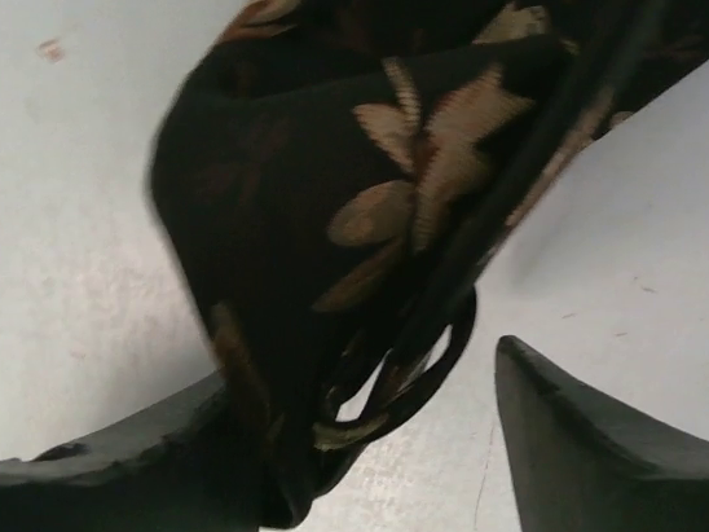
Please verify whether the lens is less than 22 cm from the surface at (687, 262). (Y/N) Y
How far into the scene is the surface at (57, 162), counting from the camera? From where the picture was taken, the surface at (57, 162) is about 13.4 cm away.
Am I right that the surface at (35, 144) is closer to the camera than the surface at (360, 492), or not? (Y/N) Y
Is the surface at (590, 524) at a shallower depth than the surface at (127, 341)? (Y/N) Y
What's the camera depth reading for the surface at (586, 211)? From where the picture was taken, the surface at (586, 211) is about 14.1 cm away.
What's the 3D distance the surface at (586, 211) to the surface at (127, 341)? From the surface at (586, 211) to the surface at (127, 341) it is 13.3 cm.
